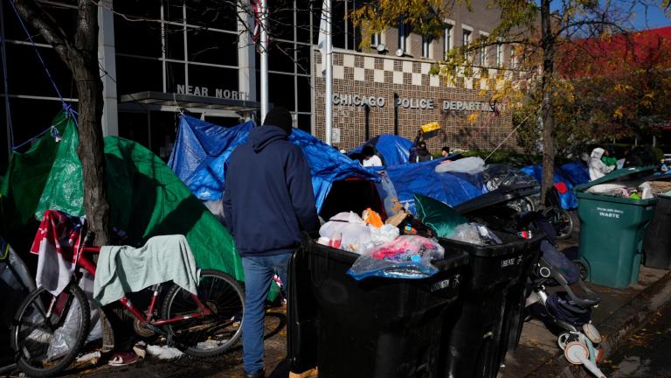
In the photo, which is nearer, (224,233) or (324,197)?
(224,233)

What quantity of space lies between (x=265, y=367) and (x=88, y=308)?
1398mm

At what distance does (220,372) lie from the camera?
3955 mm

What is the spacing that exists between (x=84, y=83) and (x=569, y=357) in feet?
14.2

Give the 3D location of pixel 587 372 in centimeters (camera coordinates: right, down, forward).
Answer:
(205, 149, 426)

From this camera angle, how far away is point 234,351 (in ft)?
14.2

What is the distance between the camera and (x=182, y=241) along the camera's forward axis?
425cm

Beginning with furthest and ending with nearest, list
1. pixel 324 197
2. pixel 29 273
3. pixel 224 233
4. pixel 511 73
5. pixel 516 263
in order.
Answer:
pixel 511 73, pixel 324 197, pixel 224 233, pixel 29 273, pixel 516 263

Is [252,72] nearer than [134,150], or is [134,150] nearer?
[134,150]

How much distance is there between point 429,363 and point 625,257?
436 centimetres

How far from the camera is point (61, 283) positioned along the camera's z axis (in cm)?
390

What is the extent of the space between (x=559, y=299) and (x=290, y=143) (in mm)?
2808

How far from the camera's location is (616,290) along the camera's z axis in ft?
20.5

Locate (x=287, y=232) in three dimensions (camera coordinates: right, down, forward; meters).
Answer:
(-0.31, 0.28, 3.38)

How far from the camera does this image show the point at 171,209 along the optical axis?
5445 mm

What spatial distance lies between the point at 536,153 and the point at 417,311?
21.0 m

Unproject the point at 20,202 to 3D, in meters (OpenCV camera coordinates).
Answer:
(-2.96, 0.13, 4.93)

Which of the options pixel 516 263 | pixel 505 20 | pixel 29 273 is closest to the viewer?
pixel 516 263

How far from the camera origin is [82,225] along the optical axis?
4.13 meters

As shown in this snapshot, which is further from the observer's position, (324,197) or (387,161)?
(387,161)

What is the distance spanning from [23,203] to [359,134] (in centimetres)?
1340

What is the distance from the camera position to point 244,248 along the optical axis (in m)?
3.44

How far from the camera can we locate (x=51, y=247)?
390 cm
